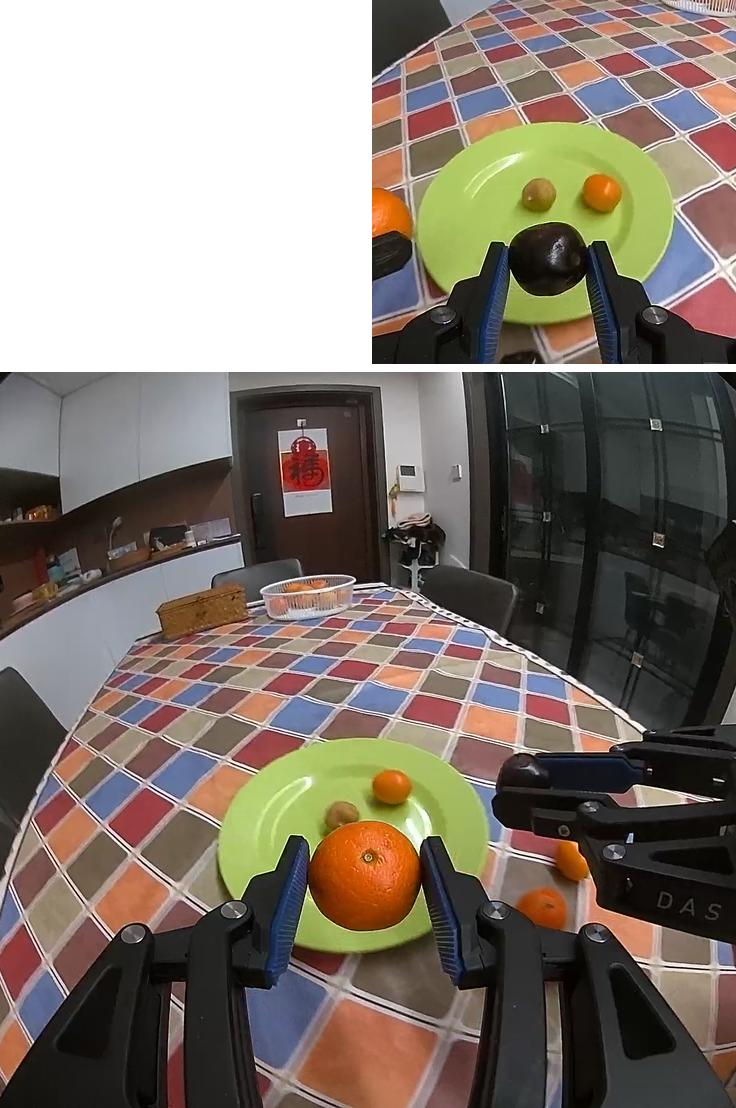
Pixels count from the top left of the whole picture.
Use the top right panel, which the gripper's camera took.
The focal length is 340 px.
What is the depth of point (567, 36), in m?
0.622
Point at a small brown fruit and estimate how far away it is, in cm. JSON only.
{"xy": [538, 194], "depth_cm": 28.6}
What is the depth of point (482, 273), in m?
0.099
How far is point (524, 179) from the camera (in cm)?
32.9
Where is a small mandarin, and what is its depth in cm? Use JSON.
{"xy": [601, 192], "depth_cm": 27.8}
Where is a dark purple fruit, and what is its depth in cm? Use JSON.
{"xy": [550, 258], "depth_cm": 11.0}
